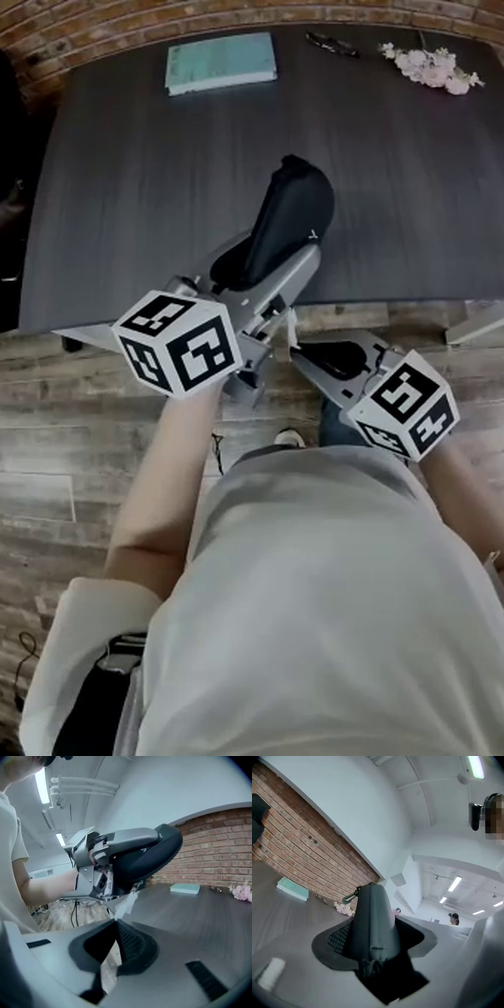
So how far is the spot at x=128, y=851 from the case at pixel x=148, y=856, in inches? Just the number.
1.4

Along the optical axis, what's the offset from the spot at x=80, y=848 to the spot at x=146, y=885, in inches? Just the number.
45.0

Report the depth value at the spot at x=147, y=858. In inches, please. Just the number.
4.7

Out of the case at pixel x=148, y=856 and the spot at x=111, y=823, which is closer in?
case at pixel x=148, y=856

For the log: distance between the spot at x=91, y=851 and the spot at x=95, y=878, in inches? Just the number.
2.1

How far into the scene is the spot at x=128, y=851, counting from the camera, in inches? Just the number.
4.9

